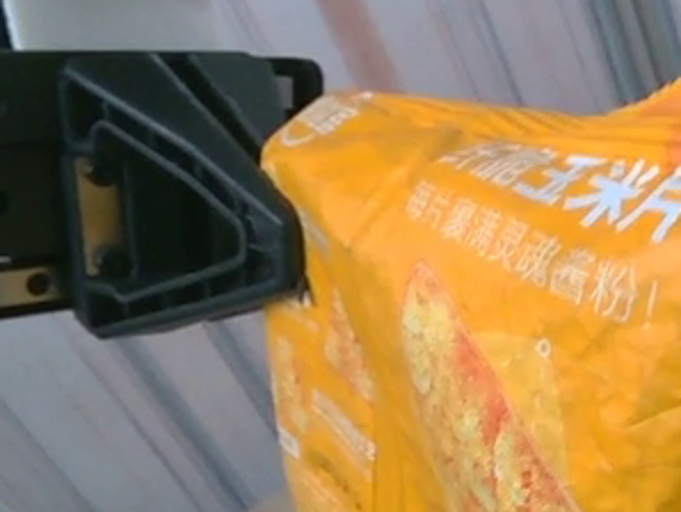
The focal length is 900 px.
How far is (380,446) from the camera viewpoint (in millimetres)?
145

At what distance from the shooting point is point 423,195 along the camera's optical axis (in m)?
0.114

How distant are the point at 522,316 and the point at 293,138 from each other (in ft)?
0.299

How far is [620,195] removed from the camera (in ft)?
0.273

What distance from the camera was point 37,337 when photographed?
760 millimetres

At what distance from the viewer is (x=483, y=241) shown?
0.100m

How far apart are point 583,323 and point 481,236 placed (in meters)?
0.021

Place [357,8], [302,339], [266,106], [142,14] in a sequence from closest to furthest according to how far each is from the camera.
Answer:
[302,339]
[266,106]
[142,14]
[357,8]

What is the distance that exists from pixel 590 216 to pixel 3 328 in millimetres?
729

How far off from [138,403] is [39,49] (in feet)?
2.039

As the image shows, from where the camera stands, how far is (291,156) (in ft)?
0.553

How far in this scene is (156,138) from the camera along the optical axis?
0.647 ft

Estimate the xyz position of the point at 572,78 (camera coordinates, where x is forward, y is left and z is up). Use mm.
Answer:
(859, -223, 170)

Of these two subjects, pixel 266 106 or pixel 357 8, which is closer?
pixel 266 106

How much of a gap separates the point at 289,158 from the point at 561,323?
0.304 feet

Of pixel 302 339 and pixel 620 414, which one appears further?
pixel 302 339

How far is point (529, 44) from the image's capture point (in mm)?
836

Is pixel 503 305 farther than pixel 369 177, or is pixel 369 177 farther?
pixel 369 177

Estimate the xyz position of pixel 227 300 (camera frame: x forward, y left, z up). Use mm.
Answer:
(191, 23, -9)

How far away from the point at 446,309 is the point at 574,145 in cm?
2.4

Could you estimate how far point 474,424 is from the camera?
99mm

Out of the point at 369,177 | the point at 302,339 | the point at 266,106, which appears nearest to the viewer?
the point at 369,177

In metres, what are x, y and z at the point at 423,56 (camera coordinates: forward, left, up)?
(0.806, -0.075, 0.175)
